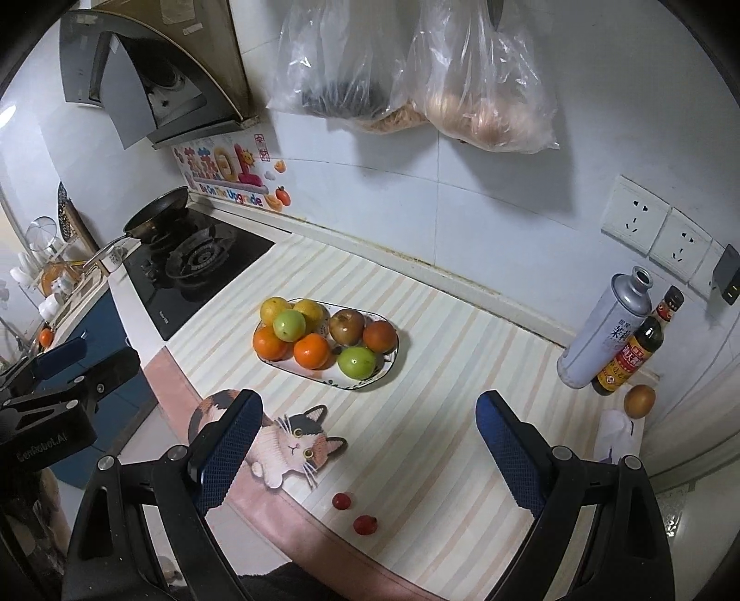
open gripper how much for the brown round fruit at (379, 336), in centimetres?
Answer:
approx. 5.2 cm
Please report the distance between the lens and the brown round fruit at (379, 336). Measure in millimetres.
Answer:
approx. 448 mm
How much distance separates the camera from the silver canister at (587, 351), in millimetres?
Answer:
approx. 343 mm
